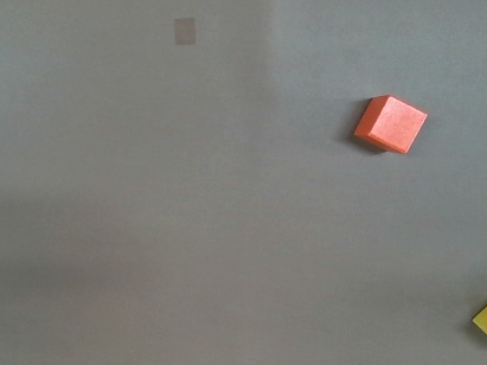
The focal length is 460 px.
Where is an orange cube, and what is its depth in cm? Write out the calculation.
Position in the image: (390, 125)
Edges: (365, 111), (415, 136)
Apparent size = sqrt((415 - 365)^2 + (136 - 111)^2) = 56 px
Physical size: about 6.1 cm
Distance from the camera = focal length * physical size / apparent size = 460 * 6.1 / 56 = 50.1 cm
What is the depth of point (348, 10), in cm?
52.5
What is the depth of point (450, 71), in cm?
53.5
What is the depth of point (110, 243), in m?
0.582
